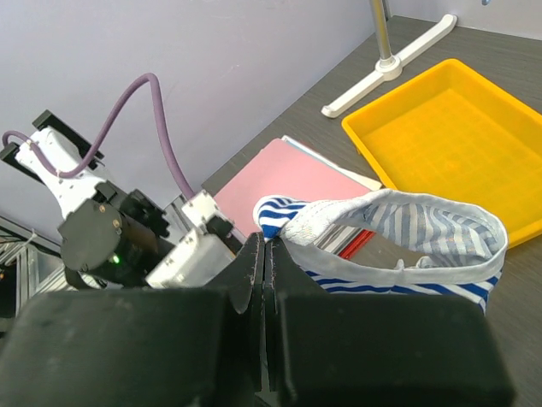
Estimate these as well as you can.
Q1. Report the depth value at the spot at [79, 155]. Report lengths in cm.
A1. 45.0 cm

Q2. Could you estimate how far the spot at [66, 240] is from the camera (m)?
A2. 0.274 m

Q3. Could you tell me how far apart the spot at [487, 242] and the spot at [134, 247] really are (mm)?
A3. 247 mm

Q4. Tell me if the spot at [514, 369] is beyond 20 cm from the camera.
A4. yes

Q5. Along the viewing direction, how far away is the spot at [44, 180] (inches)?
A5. 16.1 in

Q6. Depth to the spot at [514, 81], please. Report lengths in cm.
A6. 62.5 cm

